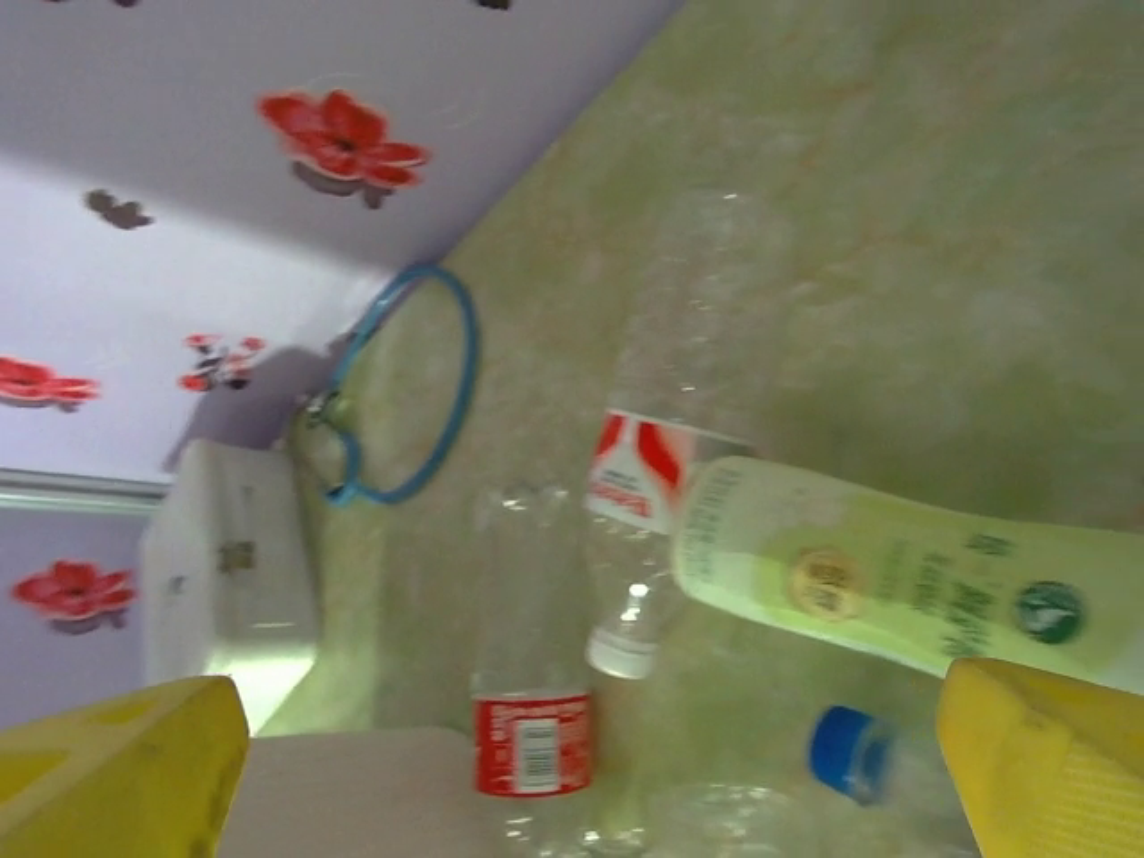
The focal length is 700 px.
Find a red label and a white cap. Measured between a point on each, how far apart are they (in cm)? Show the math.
Red label: pixel (533, 742), depth ≈ 34.3 cm
White cap: pixel (621, 656), depth ≈ 32.3 cm
Gap in the image plane ≈ 6.5 cm
Depth gap = 34.3 − 32.3 = 2.0 cm
Straight-line distance = √(gap in the image plane² + depth gap²) = √(6.5² + 2.0²) = 6.8 cm
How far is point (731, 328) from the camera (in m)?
0.36
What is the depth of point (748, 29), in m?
0.38
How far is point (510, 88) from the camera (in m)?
0.47
